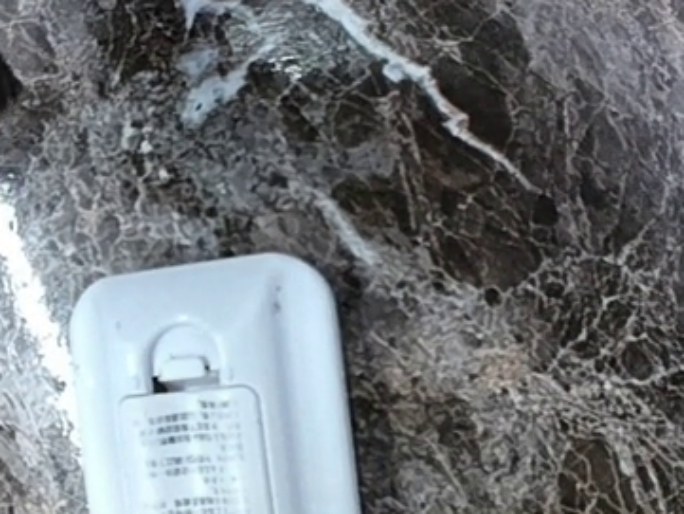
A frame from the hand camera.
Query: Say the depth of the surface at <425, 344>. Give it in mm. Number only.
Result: 123
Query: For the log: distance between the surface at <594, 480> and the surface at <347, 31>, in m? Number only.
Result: 0.106
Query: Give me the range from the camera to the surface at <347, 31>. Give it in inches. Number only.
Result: 5.3
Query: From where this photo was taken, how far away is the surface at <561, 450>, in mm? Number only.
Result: 118
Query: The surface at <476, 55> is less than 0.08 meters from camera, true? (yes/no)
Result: No.
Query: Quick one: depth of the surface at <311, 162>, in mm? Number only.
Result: 130
